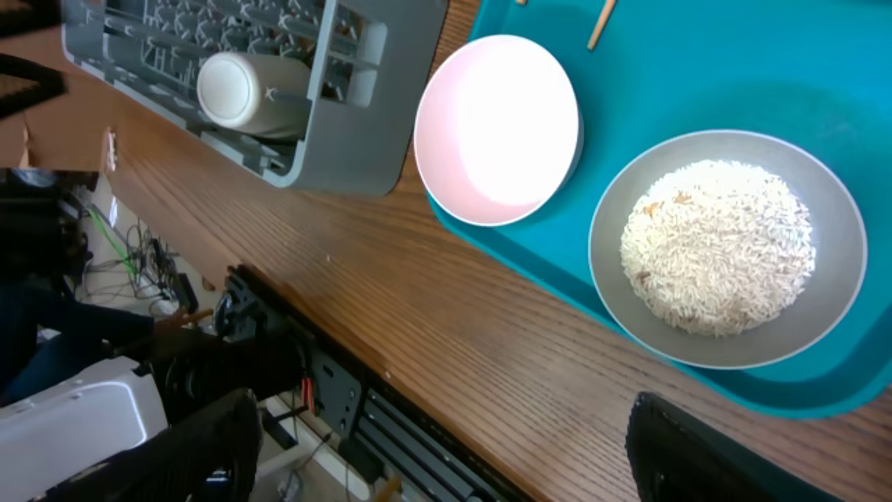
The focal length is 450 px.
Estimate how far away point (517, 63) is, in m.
0.28
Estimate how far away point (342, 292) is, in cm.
45.8
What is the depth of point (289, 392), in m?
0.48
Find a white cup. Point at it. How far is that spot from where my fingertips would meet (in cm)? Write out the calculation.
Where the fingertips would meet: pixel (440, 415), depth ≈ 9.5 cm
White cup: pixel (240, 77), depth ≈ 34.0 cm
Forward = object depth − fingertip depth = 34.0 − 9.5 = 24.5 cm
Right of the fingertips ≈ -15.2 cm
Down from the fingertips ≈ -16.5 cm
Distance = √(forward² + right² + down²) = √(24.5² + (-15.2)² + (-16.5)²) = 33.2 cm
